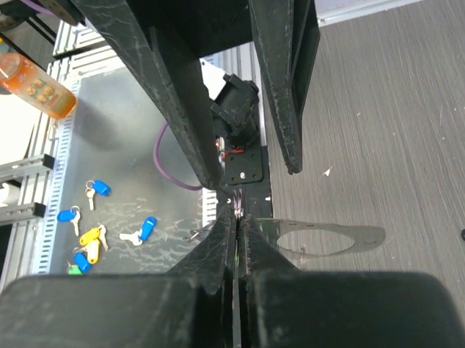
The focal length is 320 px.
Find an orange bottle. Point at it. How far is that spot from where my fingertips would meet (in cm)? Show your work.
Where the fingertips would meet: at (238, 218), depth ≈ 14.9 cm
Orange bottle: at (20, 77), depth ≈ 64.4 cm
Ahead = object depth − fingertip depth = 64.4 − 14.9 = 49.5 cm
Right of the fingertips ≈ -45.7 cm
Down from the fingertips ≈ -22.9 cm
Total distance = √(ahead² + right² + down²) = √(49.5² + (-45.7)² + (-22.9)²) = 71.2 cm
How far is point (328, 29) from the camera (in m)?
0.639
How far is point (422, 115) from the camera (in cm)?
52.4
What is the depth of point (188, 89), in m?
0.142
